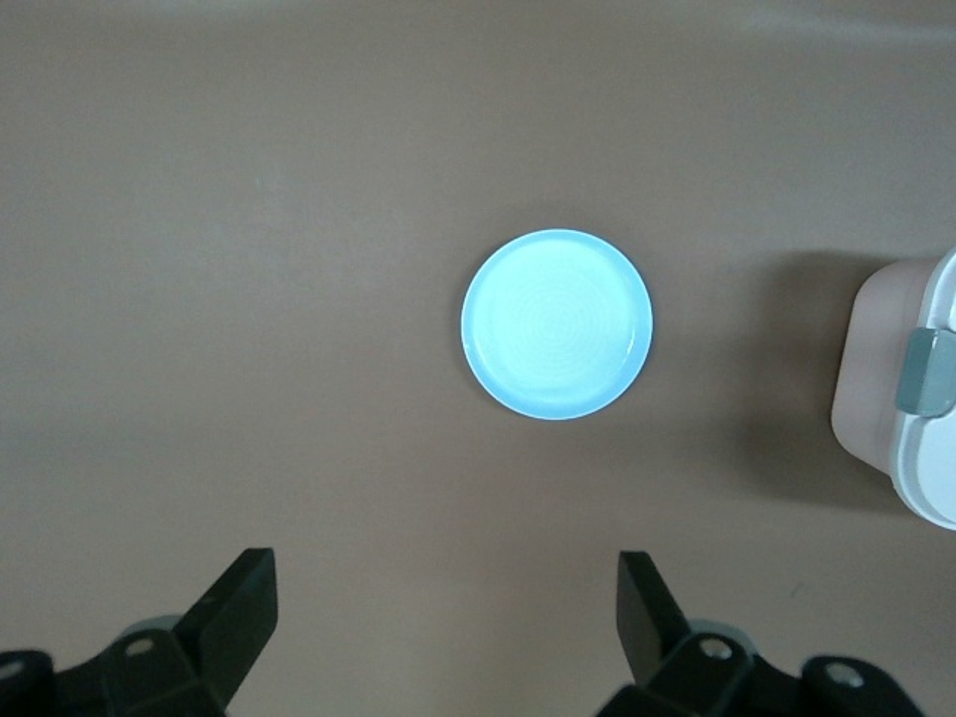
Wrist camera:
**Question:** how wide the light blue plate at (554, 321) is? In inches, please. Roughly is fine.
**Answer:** 7 inches

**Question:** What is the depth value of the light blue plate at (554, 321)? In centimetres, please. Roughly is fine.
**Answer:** 58 centimetres

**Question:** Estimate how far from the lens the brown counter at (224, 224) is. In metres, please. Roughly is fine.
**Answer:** 0.58 metres

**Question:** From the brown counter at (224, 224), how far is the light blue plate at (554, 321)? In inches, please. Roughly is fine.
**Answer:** 14 inches

